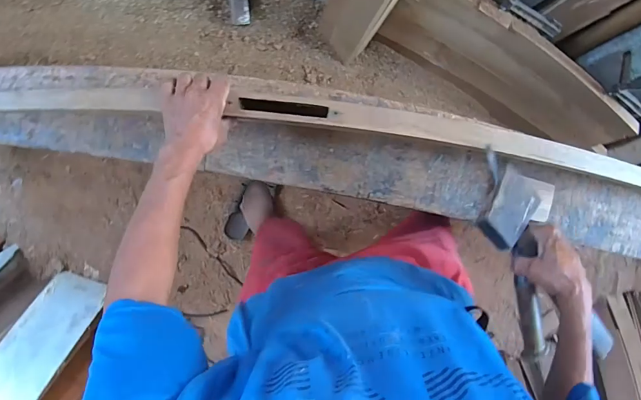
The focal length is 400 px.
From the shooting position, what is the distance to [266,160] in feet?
2.210

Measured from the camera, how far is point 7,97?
21.43 inches

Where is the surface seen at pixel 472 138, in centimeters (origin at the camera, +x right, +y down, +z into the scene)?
(22.5, -9.0, 55.0)

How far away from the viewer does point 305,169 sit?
676 mm

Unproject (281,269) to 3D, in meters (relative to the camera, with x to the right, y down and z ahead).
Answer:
(-0.067, 0.120, 0.683)

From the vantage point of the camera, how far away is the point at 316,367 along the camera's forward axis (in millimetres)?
301

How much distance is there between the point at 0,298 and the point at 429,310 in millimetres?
1676

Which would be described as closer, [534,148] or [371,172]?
[534,148]

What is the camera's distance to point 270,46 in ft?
3.424

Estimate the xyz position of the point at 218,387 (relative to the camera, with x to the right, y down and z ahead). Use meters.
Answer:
(-0.083, 0.160, 0.304)

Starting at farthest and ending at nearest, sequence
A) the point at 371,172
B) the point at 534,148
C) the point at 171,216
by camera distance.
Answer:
1. the point at 371,172
2. the point at 534,148
3. the point at 171,216

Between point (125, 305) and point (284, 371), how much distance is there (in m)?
0.194

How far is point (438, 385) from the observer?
0.941 feet

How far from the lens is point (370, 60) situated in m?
1.086

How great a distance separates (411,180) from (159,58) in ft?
2.511

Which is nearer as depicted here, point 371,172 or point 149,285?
point 149,285

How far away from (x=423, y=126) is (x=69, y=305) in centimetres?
131.2

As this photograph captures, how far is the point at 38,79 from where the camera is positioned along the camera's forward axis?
2.104 ft

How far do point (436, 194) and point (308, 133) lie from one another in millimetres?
248

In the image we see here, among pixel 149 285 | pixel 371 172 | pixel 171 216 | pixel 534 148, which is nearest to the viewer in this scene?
pixel 149 285

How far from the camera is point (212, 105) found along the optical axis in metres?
0.517

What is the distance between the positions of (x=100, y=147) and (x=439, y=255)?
25.59 inches
